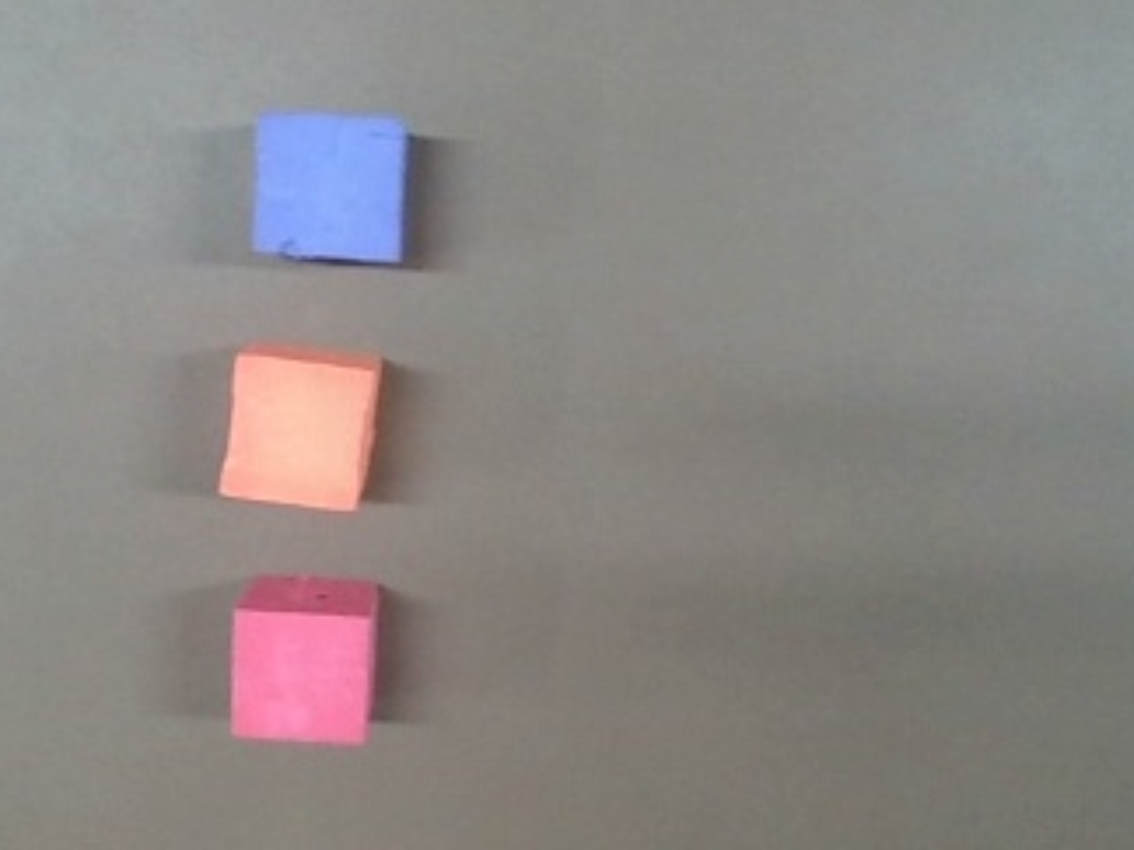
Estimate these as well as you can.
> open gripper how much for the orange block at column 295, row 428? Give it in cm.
6.3 cm.
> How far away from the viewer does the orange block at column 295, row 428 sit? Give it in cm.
58.3 cm.
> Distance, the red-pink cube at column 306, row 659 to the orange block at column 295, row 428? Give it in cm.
10.3 cm.
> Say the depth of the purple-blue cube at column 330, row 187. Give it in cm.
56.9 cm.
